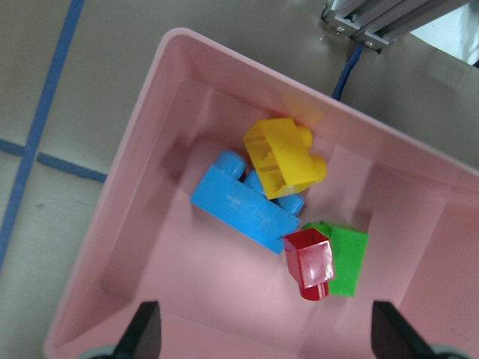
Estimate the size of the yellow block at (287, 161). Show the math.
Physical size ≈ 6.7 cm
Endpoints: (269, 119), (301, 191)
Apparent size = √((301 - 269)² + (191 - 119)²) = 79 px
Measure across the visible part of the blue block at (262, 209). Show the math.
Physical size ≈ 9.4 cm
Endpoints: (206, 173), (295, 230)
Apparent size = √((295 - 206)² + (230 - 173)²) = 106 px
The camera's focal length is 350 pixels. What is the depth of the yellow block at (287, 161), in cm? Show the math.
Depth = focal length · physical size / apparent size = 350 · 6.7 / 79 = 29.7 cm
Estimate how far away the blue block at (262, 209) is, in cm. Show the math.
Depth = focal length · physical size / apparent size = 350 · 9.4 / 106 = 31.0 cm
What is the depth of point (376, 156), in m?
0.32
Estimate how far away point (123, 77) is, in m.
0.31
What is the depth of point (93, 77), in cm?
30.6
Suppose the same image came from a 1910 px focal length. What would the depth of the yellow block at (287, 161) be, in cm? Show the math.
Depth = focal length · physical size / apparent size = 1910 · 6.7 / 79 = 162.0 cm
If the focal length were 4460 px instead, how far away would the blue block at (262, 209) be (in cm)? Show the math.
Depth = focal length · physical size / apparent size = 4460 · 9.4 / 106 = 395.5 cm
